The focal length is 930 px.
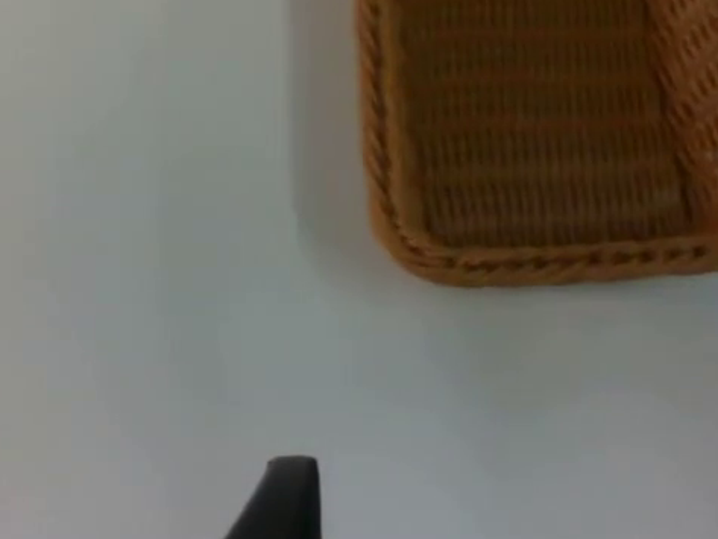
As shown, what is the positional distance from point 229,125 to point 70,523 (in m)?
0.185

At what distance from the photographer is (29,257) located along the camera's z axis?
0.391 m

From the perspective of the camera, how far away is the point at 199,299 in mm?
398

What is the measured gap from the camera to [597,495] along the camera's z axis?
15.74 inches

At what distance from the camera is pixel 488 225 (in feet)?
1.375

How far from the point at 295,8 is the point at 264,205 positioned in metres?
0.107

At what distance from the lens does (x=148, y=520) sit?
36.5 centimetres

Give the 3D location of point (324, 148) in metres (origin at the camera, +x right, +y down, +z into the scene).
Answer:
(-0.016, -0.057, 0.433)

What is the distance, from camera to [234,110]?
17.00 inches

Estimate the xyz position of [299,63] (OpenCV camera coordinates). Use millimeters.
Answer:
(-28, -99, 446)

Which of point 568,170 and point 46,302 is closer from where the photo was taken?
point 46,302

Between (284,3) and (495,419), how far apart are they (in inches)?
8.81

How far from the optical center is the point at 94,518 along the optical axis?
0.361m

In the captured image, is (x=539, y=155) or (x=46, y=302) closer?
(x=46, y=302)

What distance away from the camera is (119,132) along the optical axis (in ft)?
1.371

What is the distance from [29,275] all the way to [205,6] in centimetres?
15.6

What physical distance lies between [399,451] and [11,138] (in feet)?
0.711

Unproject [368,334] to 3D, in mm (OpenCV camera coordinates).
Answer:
(4, 29, 406)

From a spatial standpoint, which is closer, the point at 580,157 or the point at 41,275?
the point at 41,275

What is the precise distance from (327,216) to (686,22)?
199mm

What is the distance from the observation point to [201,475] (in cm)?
37.4
